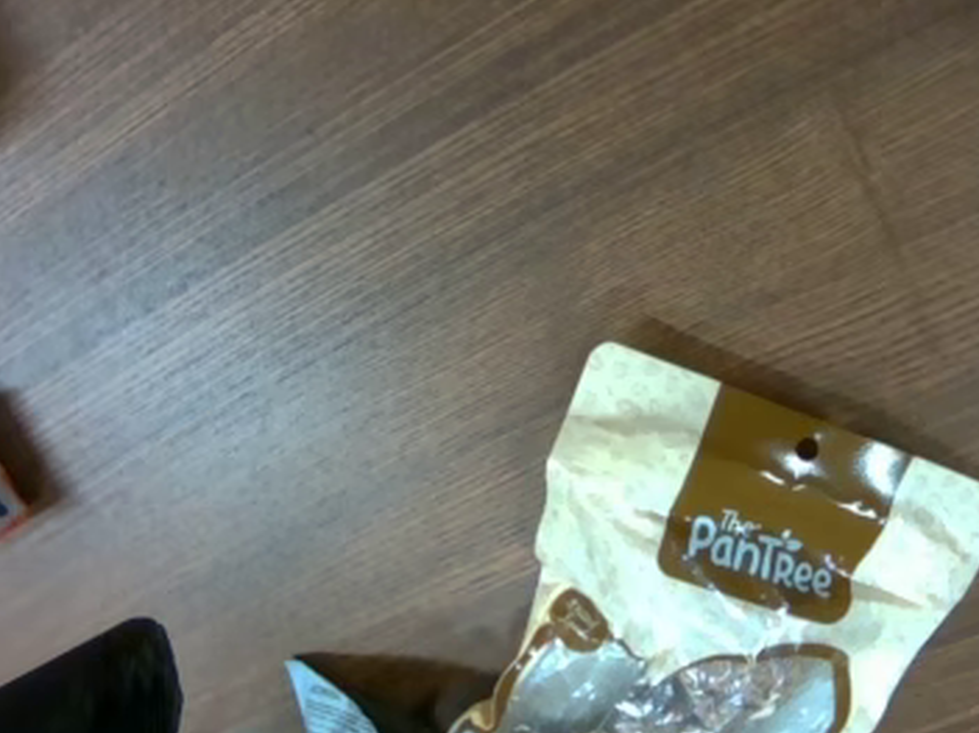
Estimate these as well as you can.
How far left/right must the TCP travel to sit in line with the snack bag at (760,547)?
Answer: Approximately 4.9 centimetres right.
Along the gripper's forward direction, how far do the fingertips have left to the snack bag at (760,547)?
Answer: Approximately 16.8 centimetres.
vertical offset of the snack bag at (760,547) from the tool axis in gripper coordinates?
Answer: You'd move 11.4 centimetres down.
